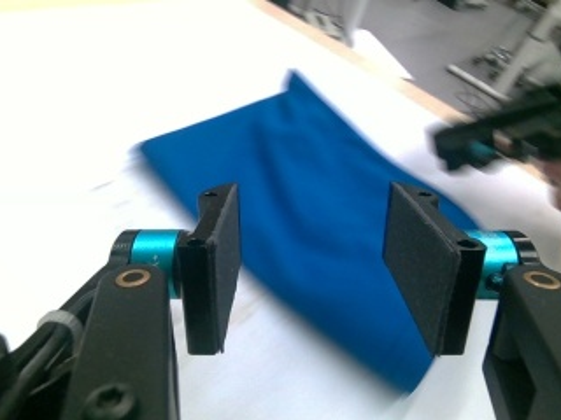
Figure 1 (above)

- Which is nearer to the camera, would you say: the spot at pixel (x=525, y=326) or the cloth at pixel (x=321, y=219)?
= spot at pixel (x=525, y=326)
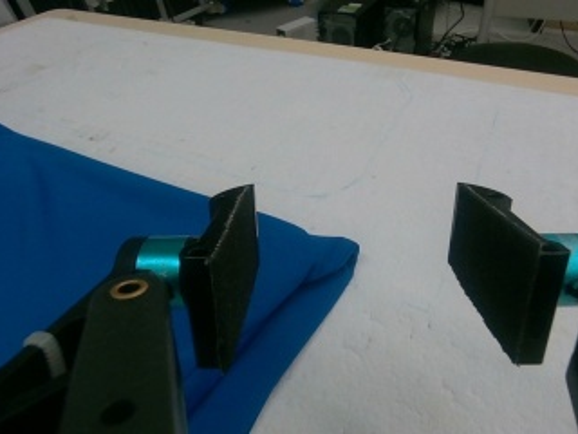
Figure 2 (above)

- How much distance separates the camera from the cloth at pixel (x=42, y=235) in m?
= 0.254
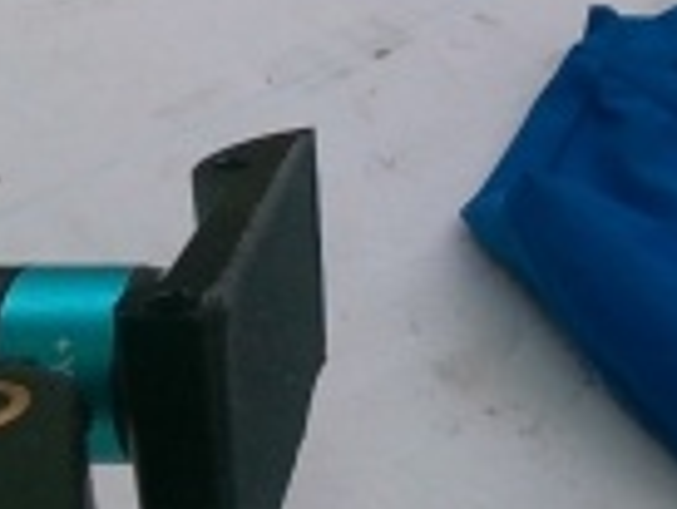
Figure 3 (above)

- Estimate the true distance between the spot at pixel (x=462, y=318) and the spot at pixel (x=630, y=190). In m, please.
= 0.051
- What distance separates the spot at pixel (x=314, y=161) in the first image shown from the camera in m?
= 0.309
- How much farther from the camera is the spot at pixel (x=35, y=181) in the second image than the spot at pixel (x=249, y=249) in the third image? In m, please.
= 0.207
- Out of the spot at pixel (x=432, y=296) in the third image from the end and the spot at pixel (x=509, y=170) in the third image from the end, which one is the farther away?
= spot at pixel (x=509, y=170) in the third image from the end
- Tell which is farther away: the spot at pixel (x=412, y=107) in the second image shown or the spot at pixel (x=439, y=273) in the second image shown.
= spot at pixel (x=412, y=107) in the second image shown
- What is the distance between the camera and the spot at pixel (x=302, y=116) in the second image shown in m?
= 0.331
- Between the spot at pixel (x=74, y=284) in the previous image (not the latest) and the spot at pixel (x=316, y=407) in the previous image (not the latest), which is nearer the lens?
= spot at pixel (x=316, y=407) in the previous image (not the latest)
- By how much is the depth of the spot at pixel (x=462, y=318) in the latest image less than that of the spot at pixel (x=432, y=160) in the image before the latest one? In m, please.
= 0.062
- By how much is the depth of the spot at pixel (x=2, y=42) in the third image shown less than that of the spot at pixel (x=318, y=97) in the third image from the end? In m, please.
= 0.105
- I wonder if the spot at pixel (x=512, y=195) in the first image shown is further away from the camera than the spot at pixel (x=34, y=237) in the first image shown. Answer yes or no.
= Yes
